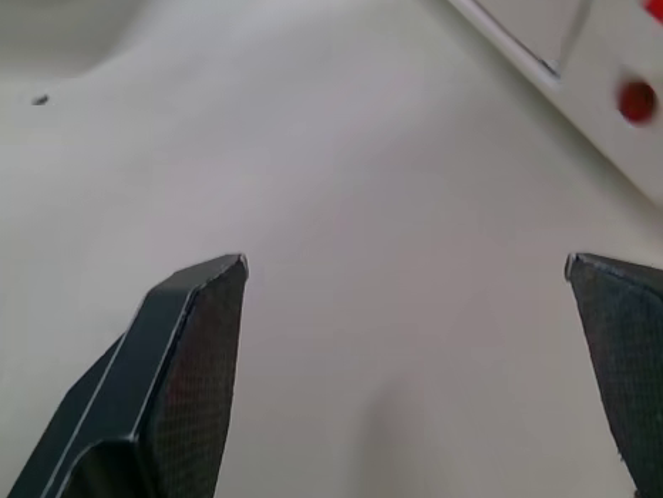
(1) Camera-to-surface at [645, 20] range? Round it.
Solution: 6in
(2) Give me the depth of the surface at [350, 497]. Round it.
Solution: 5in
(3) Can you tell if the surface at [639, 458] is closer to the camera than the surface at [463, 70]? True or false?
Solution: true
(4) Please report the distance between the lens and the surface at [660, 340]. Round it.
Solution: 3in
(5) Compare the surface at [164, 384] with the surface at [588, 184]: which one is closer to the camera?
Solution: the surface at [164, 384]
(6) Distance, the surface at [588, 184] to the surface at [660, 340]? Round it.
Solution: 6in
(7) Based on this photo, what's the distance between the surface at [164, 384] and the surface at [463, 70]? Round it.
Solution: 8in
